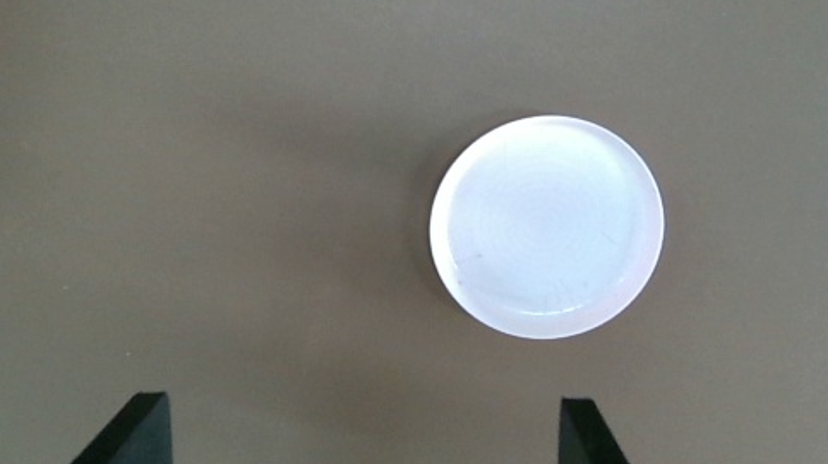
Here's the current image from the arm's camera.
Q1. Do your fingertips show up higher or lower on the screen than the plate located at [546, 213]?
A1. Lower

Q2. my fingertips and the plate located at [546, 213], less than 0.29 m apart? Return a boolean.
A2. False

